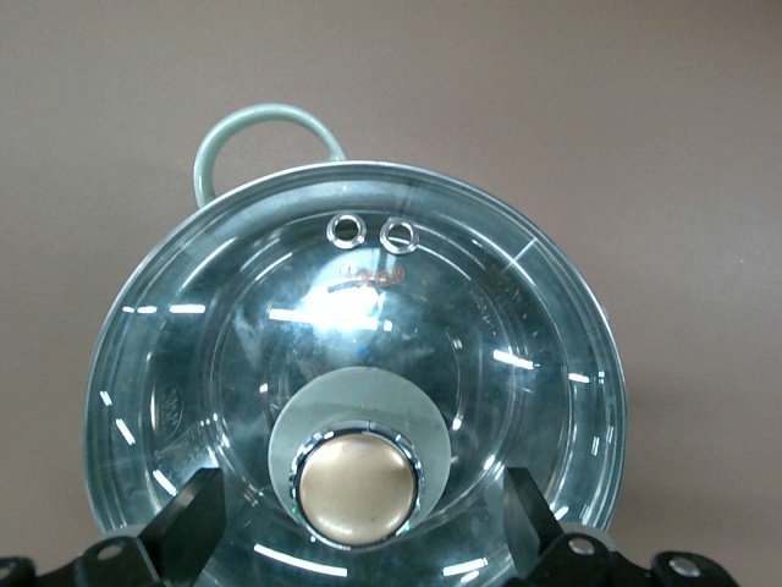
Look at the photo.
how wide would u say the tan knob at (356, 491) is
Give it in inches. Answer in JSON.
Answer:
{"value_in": 1.5}
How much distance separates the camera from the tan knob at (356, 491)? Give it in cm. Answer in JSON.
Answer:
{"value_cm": 15.1}
